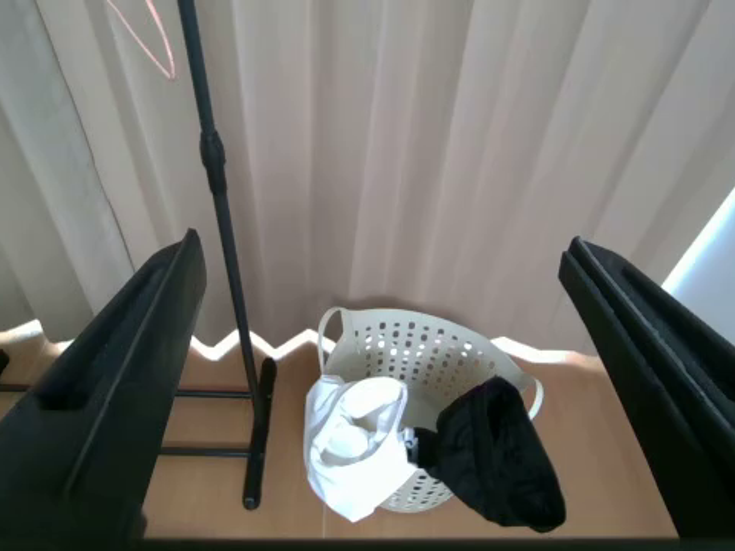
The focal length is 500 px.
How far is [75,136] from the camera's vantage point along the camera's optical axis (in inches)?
36.95

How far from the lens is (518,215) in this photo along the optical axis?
112.2 centimetres

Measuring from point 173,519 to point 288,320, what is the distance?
0.557 meters

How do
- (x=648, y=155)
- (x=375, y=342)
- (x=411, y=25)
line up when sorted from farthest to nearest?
(x=375, y=342) > (x=648, y=155) > (x=411, y=25)

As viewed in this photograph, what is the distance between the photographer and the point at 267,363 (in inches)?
54.85

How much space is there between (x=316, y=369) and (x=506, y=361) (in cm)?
56.0

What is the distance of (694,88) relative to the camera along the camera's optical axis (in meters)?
0.917

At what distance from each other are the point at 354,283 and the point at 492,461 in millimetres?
563

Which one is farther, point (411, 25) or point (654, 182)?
point (654, 182)

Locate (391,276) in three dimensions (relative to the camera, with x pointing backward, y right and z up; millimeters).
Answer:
(-1286, 60, -1)

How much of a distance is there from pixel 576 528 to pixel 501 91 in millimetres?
995

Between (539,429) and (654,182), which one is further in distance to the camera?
(539,429)

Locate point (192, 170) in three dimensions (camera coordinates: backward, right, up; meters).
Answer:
(-1.030, -0.370, 0.222)

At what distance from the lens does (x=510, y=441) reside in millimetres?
882

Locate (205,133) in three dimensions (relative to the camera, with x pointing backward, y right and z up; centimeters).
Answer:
(-66.7, -22.0, 19.3)

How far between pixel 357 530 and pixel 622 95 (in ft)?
3.440

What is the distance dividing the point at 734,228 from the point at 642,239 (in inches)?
6.90

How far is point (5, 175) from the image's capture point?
100.0 cm

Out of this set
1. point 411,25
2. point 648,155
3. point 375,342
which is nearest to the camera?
point 411,25

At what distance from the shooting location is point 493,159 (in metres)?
1.012

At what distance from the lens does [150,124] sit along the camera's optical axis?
0.908 m

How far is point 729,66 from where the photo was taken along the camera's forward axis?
89.4cm
